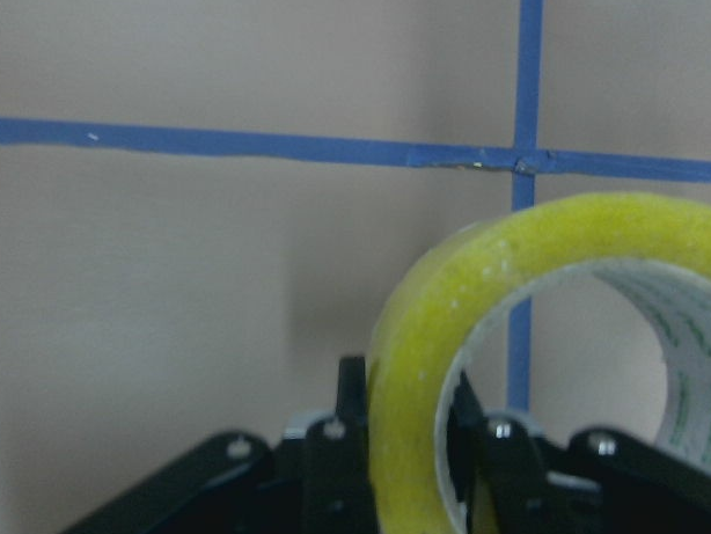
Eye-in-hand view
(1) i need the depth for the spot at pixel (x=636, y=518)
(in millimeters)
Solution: 97 mm.
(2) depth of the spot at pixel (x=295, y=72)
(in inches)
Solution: 8.2 in.
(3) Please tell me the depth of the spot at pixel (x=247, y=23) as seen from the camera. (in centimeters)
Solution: 20.5 cm.
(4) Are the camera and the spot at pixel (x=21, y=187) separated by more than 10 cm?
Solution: Yes.
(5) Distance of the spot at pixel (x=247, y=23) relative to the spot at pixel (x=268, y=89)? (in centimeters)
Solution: 2.6 cm.
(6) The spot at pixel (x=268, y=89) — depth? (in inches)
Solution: 8.1 in.
